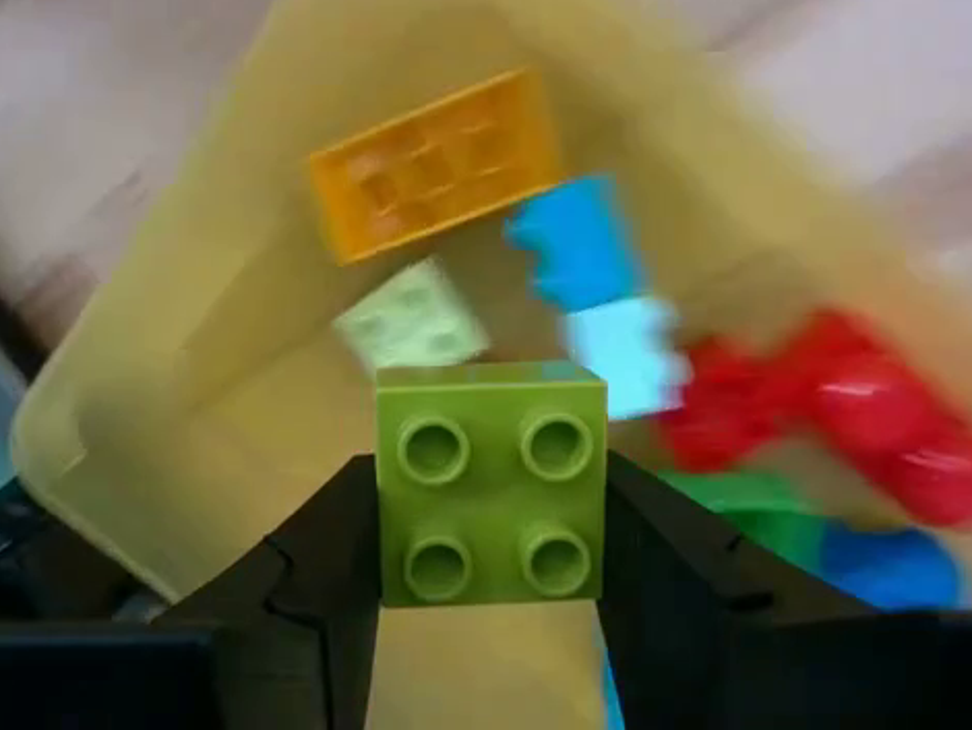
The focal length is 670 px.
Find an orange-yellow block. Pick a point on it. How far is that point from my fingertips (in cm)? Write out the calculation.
Where the fingertips would meet: pixel (477, 481), depth ≈ 11.0 cm
Orange-yellow block: pixel (435, 162), depth ≈ 18.0 cm
Ahead = object depth − fingertip depth = 18.0 − 11.0 = 7.0 cm
Right of the fingertips ≈ -0.5 cm
Down from the fingertips ≈ -7.3 cm
Total distance = √(ahead² + right² + down²) = √(7.0² + (-0.5)² + (-7.3)²) = 10.1 cm
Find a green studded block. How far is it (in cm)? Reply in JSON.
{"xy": [487, 511], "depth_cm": 8.6}
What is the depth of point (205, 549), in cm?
25.5
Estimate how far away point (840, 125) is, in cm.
18.6
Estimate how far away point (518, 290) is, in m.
0.212
